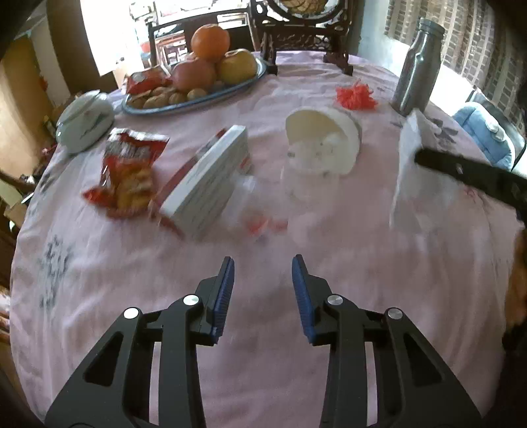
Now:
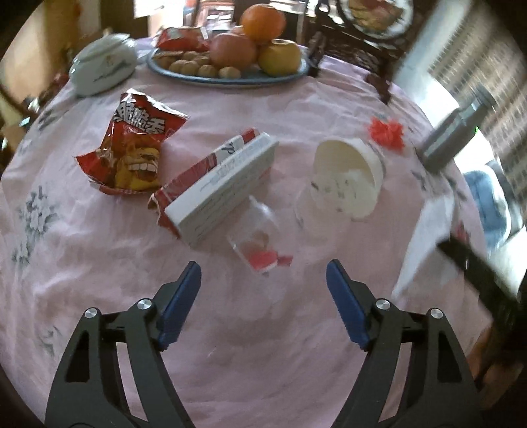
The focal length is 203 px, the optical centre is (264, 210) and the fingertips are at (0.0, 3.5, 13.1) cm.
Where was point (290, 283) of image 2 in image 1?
[296, 249]
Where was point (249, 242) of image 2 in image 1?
[247, 222]
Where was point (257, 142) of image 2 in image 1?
[229, 134]
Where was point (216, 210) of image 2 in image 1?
[208, 200]
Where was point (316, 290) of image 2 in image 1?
[324, 250]
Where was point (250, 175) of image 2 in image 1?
[231, 163]
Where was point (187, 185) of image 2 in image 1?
[175, 184]
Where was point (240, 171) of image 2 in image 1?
[219, 159]
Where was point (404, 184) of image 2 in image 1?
[386, 135]
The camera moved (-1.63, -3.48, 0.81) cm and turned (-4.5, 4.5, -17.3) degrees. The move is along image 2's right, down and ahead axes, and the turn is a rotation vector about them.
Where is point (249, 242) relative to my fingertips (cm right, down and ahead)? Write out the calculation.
Match in image 1: (247, 222)
Lens distortion: small
Corrected for the turn = (247, 222) rotated by (4.5, -4.5, 17.3) degrees = (231, 198)
Shift in y = 198 - 242 = -44 px
Pixels from centre = 198 - 210 = -12 px
Depth = (focal length · move down - pixels from centre · move ahead) / shift = (203 · (-3.48) - (-12) · 0.81) / (-44) = (-706.44 - (-9.72)) / (-44) = -696.72 / (-44) = 15.8 cm
Right of the camera = (x - centre x) · depth / focal length = (249 - 264) · 15.8 / 203 = -1.2 cm
Down from the camera = (y - centre y) · depth / focal length = (242 - 210) · 15.8 / 203 = 2.5 cm
Offset = (right, down, depth) - fingertips = (-1.2, 2.5, 15.8) - (0.0, 3.5, 13.1) = (-1.2, -1.0, 2.7) cm
Between the fingers? no
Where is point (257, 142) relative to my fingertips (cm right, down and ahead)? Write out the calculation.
Match in image 1: (229, 134)
Lens distortion: too large to triangulate
Depth ≈ 15.2 cm
Right of the camera ≈ -0.5 cm
Down from the camera ≈ -5.3 cm
Offset = (right, down, depth) - fingertips = (-0.5, -5.3, 15.2) - (0.0, 3.5, 13.1) = (-0.5, -8.8, 2.1) cm
Between the fingers? no
